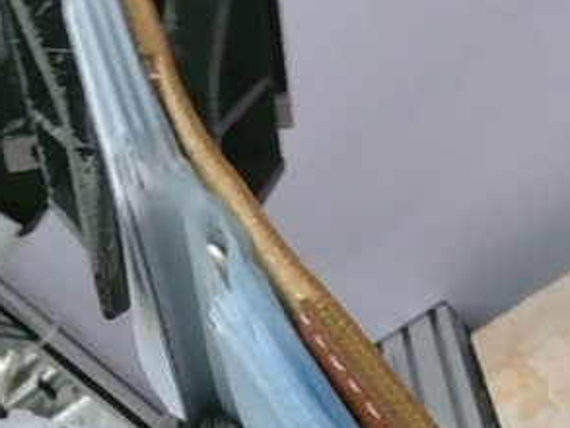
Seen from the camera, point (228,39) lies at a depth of 21 cm.
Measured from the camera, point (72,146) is 18 cm away.
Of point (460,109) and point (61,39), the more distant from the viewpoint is point (460,109).
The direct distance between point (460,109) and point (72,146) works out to 55 cm.
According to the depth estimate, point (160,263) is 11 cm from the camera.
